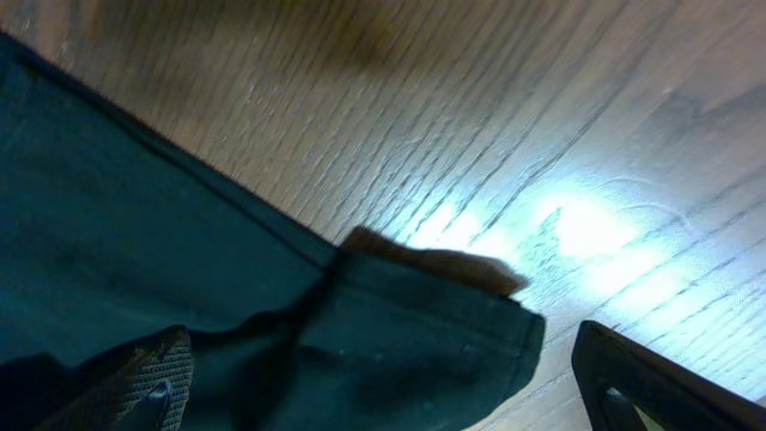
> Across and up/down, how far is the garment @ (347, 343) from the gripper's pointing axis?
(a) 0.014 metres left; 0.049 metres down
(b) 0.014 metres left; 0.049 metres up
(a)
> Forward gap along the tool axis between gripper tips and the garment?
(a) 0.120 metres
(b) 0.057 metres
(b)
